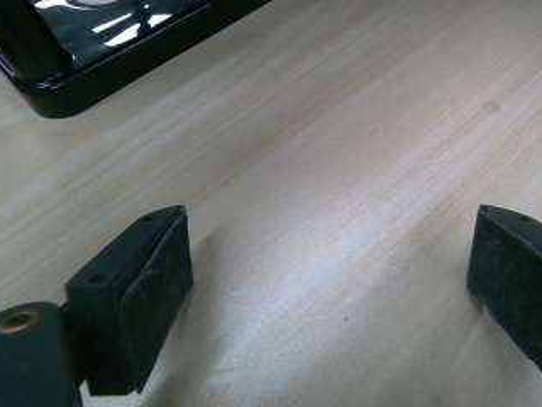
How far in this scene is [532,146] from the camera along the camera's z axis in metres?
0.12

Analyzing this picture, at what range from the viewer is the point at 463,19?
15.3 cm

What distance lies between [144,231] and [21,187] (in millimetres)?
70

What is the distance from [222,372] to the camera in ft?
0.30

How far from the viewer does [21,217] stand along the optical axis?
0.384 ft

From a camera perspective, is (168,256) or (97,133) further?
(97,133)

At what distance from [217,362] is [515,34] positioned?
0.556ft

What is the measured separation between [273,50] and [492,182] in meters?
0.10

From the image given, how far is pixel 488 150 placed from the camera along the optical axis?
0.393ft

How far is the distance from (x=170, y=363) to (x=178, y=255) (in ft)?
0.10

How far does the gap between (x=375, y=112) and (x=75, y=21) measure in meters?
0.12

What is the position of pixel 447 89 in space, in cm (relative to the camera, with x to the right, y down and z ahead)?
(6.7, -4.3, 13.4)

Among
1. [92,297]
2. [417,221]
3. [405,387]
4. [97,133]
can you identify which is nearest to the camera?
[92,297]

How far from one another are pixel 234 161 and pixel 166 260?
52 mm

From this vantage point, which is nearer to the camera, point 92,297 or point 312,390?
point 92,297

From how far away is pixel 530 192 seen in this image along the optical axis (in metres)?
0.11

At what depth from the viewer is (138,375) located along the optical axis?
6.7cm

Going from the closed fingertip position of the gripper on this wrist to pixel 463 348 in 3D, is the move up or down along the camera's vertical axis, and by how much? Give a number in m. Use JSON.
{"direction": "down", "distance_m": 0.030}

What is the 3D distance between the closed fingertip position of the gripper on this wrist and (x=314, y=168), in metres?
0.02

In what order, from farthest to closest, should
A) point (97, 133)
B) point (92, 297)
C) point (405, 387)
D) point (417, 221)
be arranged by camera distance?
1. point (97, 133)
2. point (417, 221)
3. point (405, 387)
4. point (92, 297)

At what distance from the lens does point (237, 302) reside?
3.98 inches

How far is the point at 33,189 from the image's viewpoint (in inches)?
4.80

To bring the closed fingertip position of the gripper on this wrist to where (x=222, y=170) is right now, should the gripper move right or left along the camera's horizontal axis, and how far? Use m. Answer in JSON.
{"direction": "left", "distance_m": 0.033}

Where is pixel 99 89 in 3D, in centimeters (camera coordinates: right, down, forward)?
(-6.1, -4.1, 13.5)

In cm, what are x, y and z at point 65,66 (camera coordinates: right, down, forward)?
(-6.9, -4.6, 12.8)

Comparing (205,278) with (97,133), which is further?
(97,133)

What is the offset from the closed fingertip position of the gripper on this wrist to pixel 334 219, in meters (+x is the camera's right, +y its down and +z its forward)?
(0.002, -0.003, -0.001)
